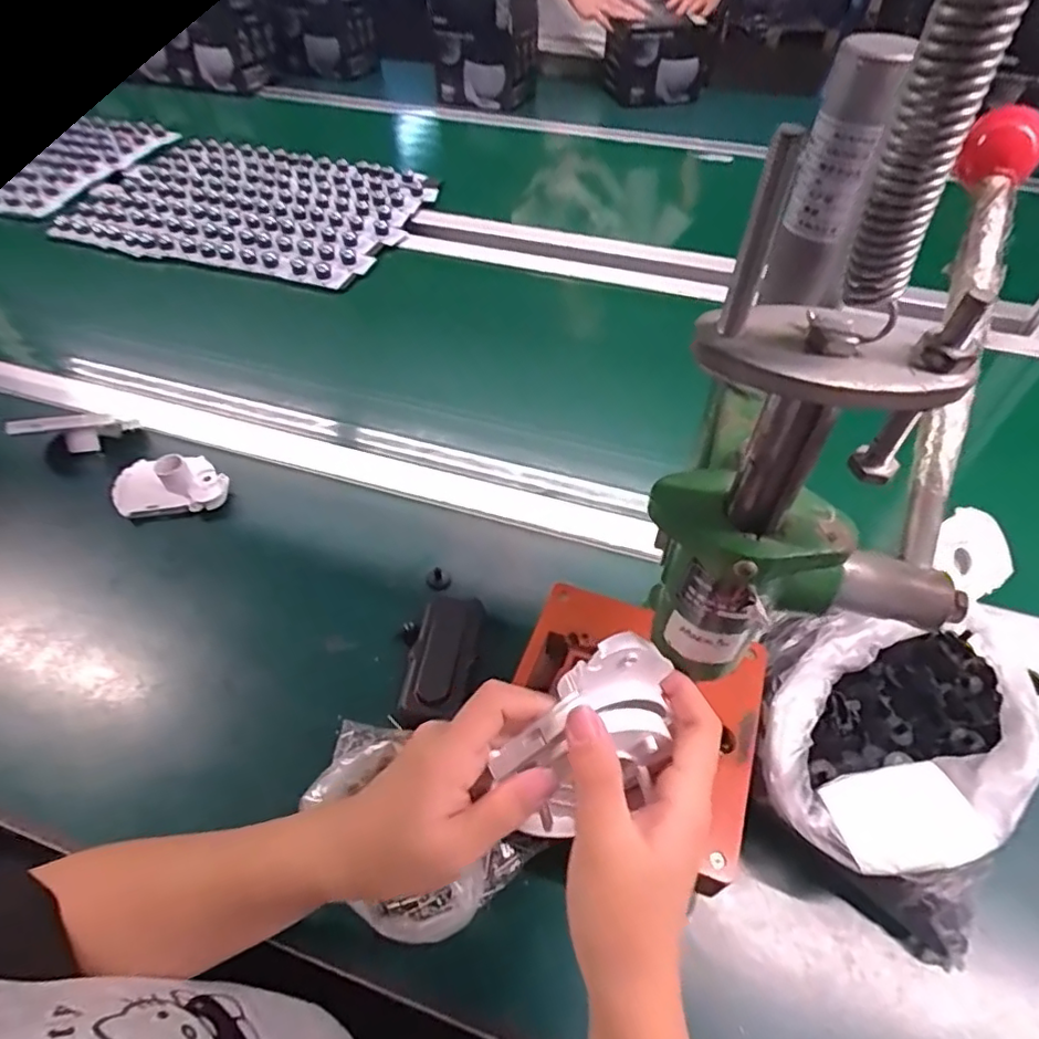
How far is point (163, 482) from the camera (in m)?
0.558
